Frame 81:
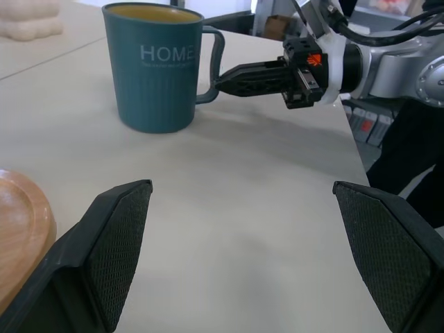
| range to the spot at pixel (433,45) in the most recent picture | 22.7 cm |
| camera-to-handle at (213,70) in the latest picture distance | 26.2 cm |
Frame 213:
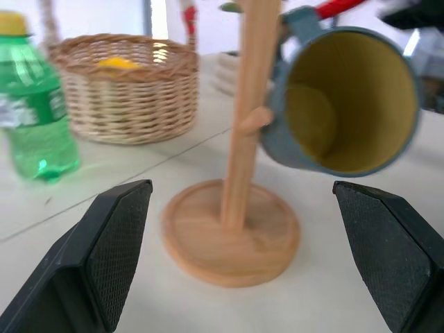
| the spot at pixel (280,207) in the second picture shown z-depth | 27.1 cm |
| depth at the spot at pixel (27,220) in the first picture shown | 15.6 cm |
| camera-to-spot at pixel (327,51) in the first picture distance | 23.6 cm |
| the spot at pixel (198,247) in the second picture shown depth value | 23.1 cm |
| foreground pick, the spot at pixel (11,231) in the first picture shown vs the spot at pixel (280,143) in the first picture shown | the spot at pixel (11,231) in the first picture shown |
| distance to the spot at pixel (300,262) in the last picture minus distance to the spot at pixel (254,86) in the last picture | 6.3 cm |
